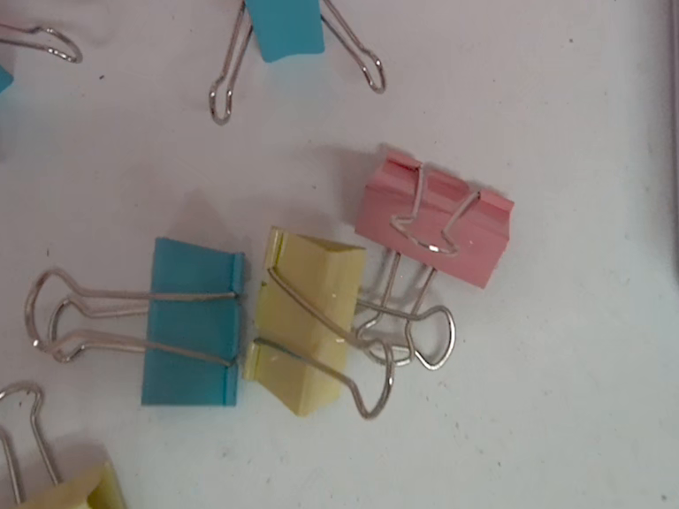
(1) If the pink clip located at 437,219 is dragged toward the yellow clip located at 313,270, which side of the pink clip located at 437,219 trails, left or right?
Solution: Right
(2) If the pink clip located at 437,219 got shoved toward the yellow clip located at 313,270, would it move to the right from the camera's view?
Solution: No
